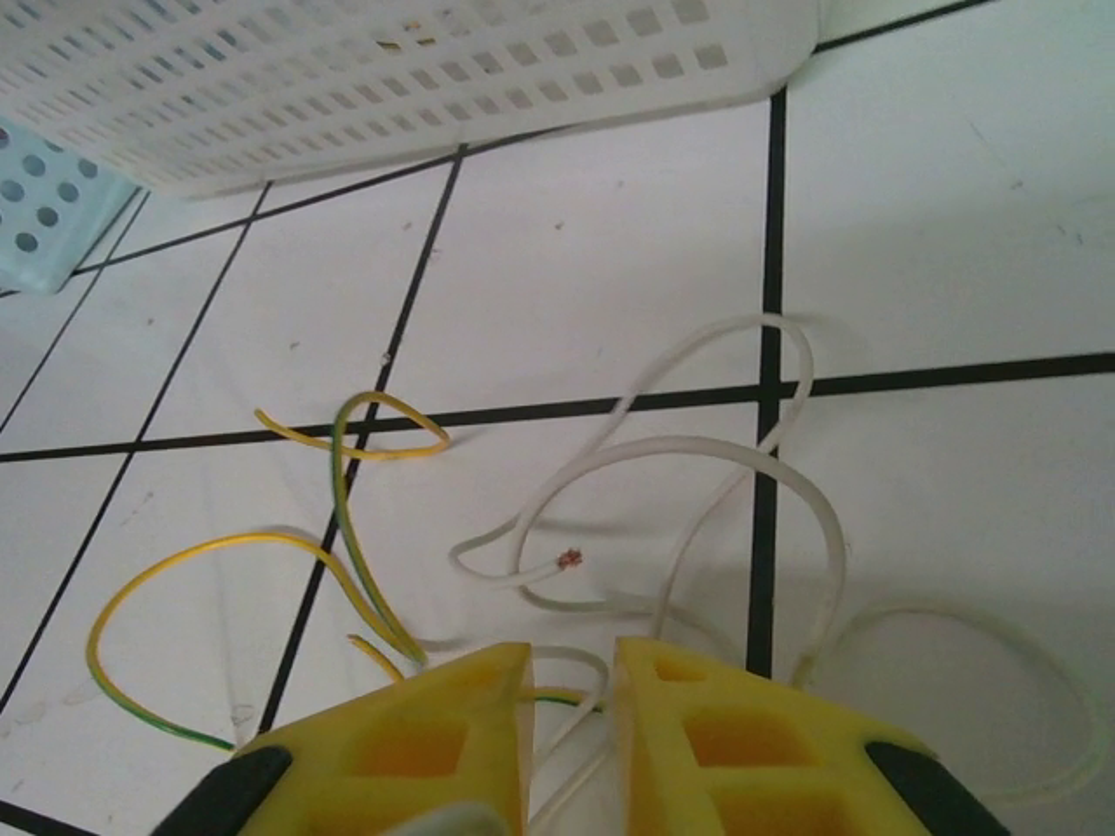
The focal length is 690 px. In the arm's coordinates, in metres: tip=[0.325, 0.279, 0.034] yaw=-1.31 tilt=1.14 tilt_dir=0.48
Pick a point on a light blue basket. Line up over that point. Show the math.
Light blue basket: pixel (60, 199)
Going straight down, the gripper lands at: (637, 716)
Offset right in the image ~ -0.244 m
Offset up in the image ~ 0.241 m
Image right, in the arm's axes = (cos(yaw), sin(yaw)) = (cos(-1.31), sin(-1.31)) = (0.258, -0.966)
Image up, in the arm's axes = (-sin(yaw), cos(yaw)) = (0.966, 0.258)
Move = offset right * image right + offset up * image up = -0.244 * (0.258, -0.966) + 0.241 * (0.966, 0.258) = (0.170, 0.298) m
Goal = tip + move = (0.325, 0.279) + (0.170, 0.298) = (0.495, 0.577) m
Distance to move = sqrt(0.170**2 + 0.298**2) = 0.343 m
Lined up to begin with (within 0.02 m)? 0.343 >= 0.02, so no
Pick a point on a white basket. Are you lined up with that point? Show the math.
White basket: pixel (199, 96)
Going straight down, the gripper lands at: (637, 716)
Offset right in the image ~ -0.103 m
Offset up in the image ~ 0.177 m
Image right, in the arm's axes = (cos(yaw), sin(yaw)) = (cos(-1.31), sin(-1.31)) = (0.258, -0.966)
Image up, in the arm's axes = (-sin(yaw), cos(yaw)) = (0.966, 0.258)
Move = offset right * image right + offset up * image up = -0.103 * (0.258, -0.966) + 0.177 * (0.966, 0.258) = (0.144, 0.145) m
Goal = tip + move = (0.325, 0.279) + (0.144, 0.145) = (0.469, 0.424) m
Distance to move = sqrt(0.144**2 + 0.145**2) = 0.204 m
Lined up (within 0.02 m)? 0.204 >= 0.02, so no
